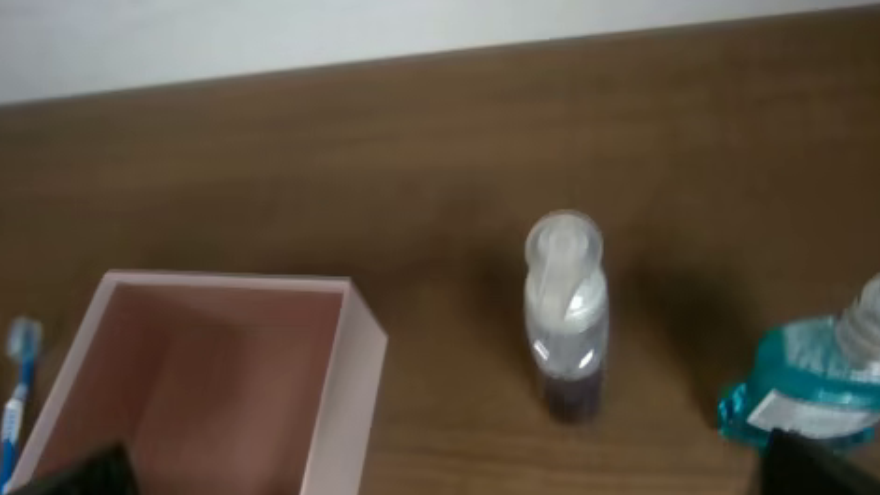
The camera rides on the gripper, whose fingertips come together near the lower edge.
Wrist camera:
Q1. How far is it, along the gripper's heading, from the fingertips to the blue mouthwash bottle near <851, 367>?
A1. Around 144mm to go.

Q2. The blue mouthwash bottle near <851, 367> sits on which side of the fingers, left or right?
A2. Easy: right.

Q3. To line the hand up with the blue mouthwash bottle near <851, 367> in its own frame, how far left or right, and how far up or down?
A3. The gripper should go 182mm right and 80mm down.

